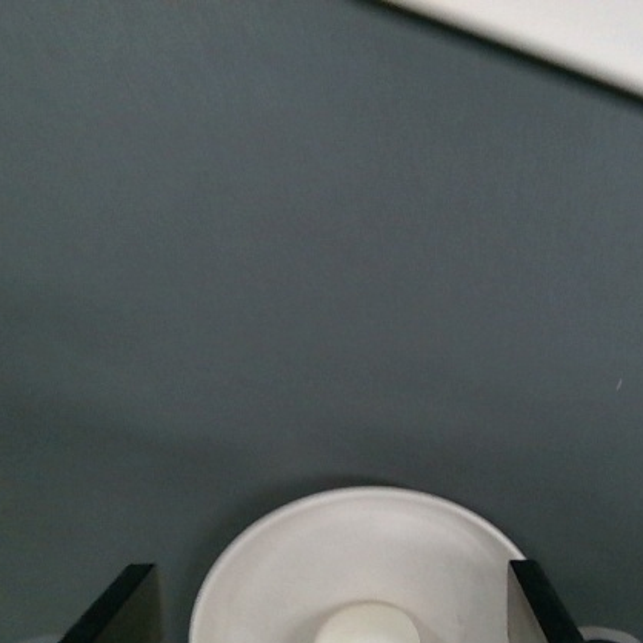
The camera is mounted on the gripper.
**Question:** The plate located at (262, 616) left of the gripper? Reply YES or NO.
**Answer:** YES.

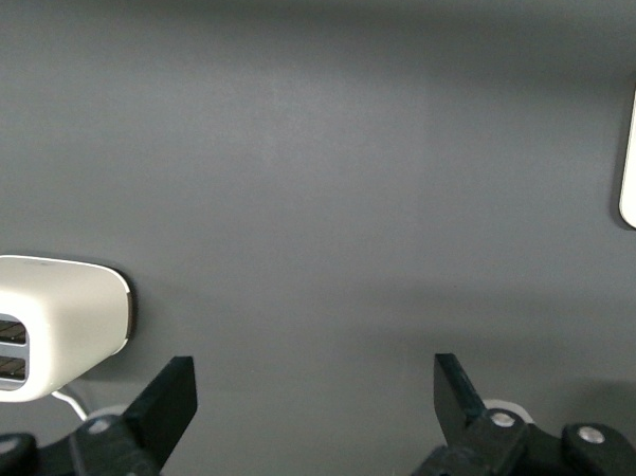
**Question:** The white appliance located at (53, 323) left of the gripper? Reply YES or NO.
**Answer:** YES.

